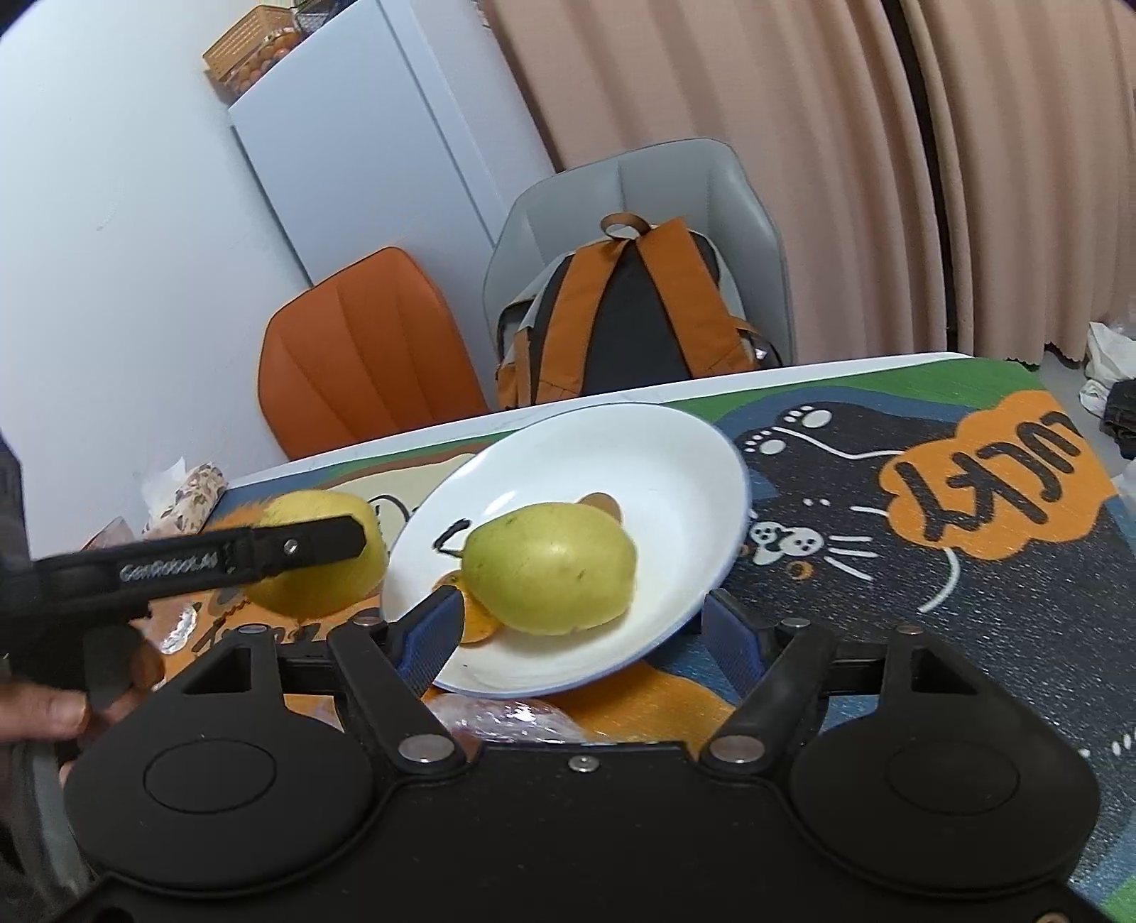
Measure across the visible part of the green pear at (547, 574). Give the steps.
Actual size ≈ 6.2 cm
Edge pixels: (527, 505), (566, 635)
Size in pixels = √((566 - 527)² + (635 - 505)²) = 136 px
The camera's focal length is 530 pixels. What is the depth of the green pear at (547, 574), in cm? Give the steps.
Depth = focal length · actual size / size in pixels = 530 · 6.2 / 136 = 24.2 cm
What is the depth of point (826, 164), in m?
1.072
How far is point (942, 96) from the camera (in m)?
0.820
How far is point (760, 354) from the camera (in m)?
0.595
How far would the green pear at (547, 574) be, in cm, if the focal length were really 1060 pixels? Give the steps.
Depth = focal length · actual size / size in pixels = 1060 · 6.2 / 136 = 48.3 cm
